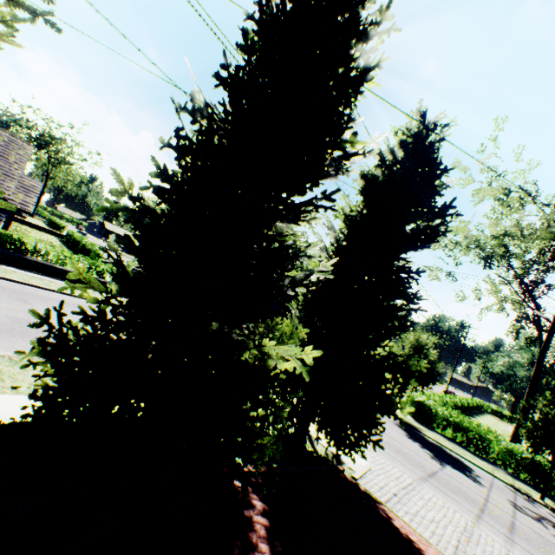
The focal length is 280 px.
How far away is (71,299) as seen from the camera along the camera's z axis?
14.9m

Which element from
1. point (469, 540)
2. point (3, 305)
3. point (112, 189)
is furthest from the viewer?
point (3, 305)

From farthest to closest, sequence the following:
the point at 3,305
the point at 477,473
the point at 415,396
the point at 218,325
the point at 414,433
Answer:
the point at 415,396, the point at 414,433, the point at 477,473, the point at 3,305, the point at 218,325

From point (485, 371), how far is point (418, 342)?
79901mm

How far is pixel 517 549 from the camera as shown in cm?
873

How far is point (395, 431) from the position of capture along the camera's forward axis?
53.0 feet

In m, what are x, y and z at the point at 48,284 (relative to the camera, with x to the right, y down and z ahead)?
(-12.81, 0.36, 15.56)

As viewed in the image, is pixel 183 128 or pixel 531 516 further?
pixel 531 516

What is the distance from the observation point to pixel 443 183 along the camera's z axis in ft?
29.9

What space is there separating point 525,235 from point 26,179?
36620 mm

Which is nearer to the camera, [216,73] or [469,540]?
[216,73]

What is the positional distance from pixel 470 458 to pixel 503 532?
8687 mm

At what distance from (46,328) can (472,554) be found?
1500 cm

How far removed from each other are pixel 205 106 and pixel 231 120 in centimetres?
65

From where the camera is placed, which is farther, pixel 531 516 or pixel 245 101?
pixel 531 516

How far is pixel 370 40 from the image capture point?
512cm

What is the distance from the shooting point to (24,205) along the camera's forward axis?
18.3m

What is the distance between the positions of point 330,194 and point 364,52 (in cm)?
303

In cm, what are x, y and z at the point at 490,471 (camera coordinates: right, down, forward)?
(1219, 1109, 1588)

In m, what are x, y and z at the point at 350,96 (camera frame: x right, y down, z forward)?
(1.55, -3.84, 5.89)

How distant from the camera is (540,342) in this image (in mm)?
20797

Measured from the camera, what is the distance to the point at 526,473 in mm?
17000

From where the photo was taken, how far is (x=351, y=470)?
9.11m
